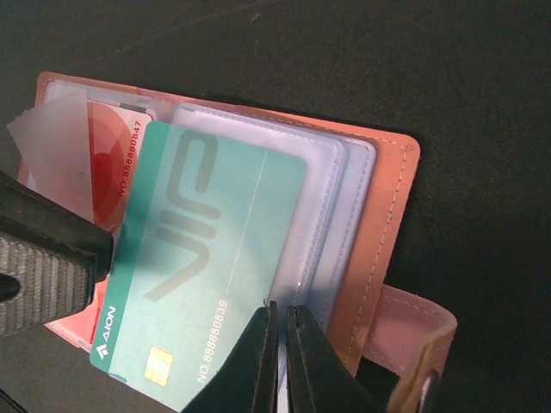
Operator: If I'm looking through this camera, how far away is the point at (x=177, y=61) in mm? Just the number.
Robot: 126
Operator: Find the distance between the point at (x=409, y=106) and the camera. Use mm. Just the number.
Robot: 94
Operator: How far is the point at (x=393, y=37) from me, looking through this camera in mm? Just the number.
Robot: 97
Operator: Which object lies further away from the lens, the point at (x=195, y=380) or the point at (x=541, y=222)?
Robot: point at (x=195, y=380)
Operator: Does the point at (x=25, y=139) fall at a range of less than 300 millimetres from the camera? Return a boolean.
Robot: true
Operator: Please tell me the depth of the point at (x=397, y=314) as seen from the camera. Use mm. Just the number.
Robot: 91
